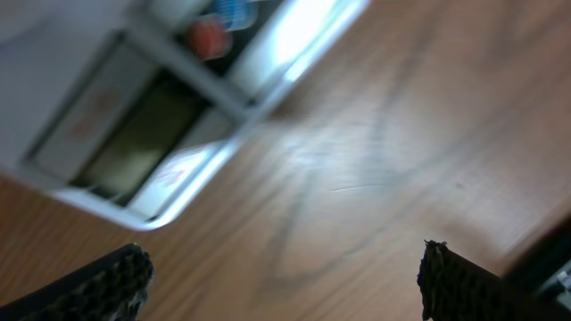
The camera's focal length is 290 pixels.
Prompt: For this image, determine the depth of the display at (134,134). (Unit: inches)
Response: Estimated at 4.6 in.

Prompt: What's the camera's distance to the point at (132,162)? (Unit: inches)
Response: The point at (132,162) sits about 4.8 in away.

Prompt: distance from camera to the point at (478,212)? (Unit: inches)
Response: About 7.9 in.

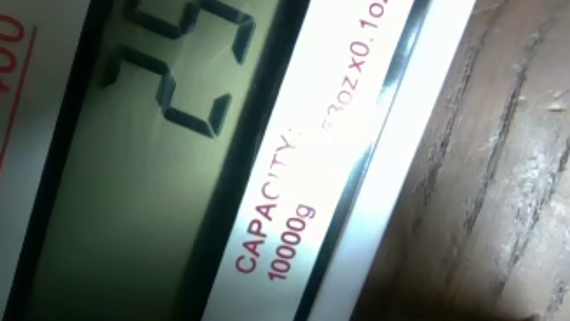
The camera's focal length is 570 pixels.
Prompt: For this image, determine the depth of the point at (230,44). (Unit: inches)
Response: Estimated at 2.8 in.

Prompt: What's the camera's distance to the point at (147,241)? (Unit: inches)
Response: The point at (147,241) sits about 2.9 in away.

Prompt: distance from camera to the point at (339,20)? (Unit: inches)
Response: About 2.9 in.

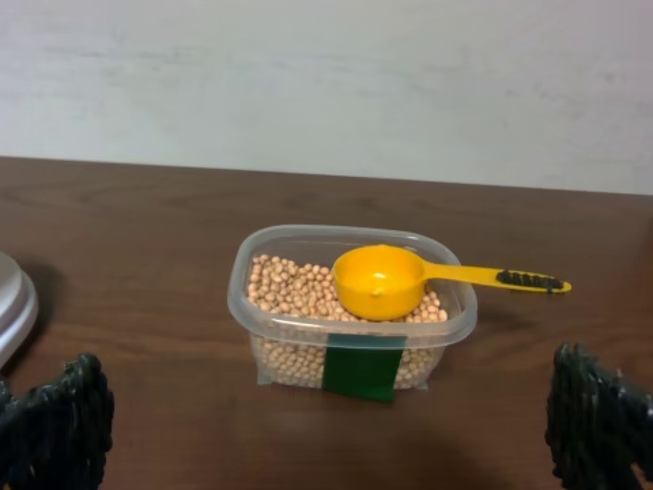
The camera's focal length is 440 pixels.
Prompt: For this image, determine the depth of the point at (630,305). (Unit: inches)
Response: Estimated at 16.4 in.

Prompt: What's the camera's distance to the point at (108,458)? (Unit: inches)
Response: The point at (108,458) sits about 9.8 in away.

Prompt: distance from camera to the point at (467,300)? (Unit: inches)
Response: About 11.2 in.

